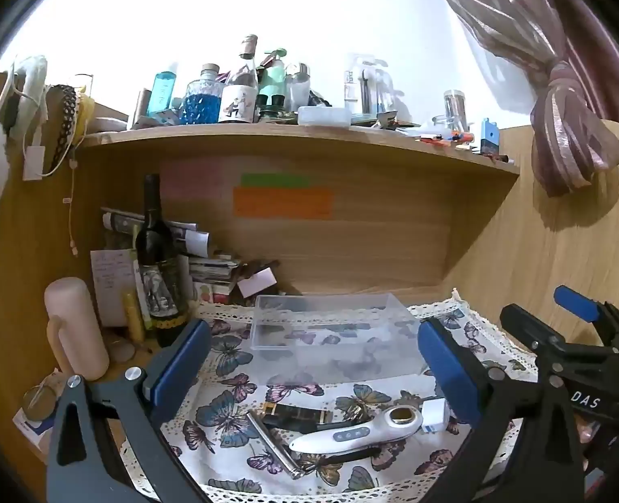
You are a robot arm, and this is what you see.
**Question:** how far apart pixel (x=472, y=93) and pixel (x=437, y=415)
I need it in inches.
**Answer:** 28.2

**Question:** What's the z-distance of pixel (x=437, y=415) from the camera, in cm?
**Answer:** 21.4

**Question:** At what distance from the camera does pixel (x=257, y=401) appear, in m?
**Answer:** 0.279

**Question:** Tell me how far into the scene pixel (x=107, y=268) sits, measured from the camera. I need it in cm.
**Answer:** 33.4

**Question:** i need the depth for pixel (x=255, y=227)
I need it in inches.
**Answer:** 20.5

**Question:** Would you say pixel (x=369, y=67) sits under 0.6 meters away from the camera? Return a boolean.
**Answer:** True

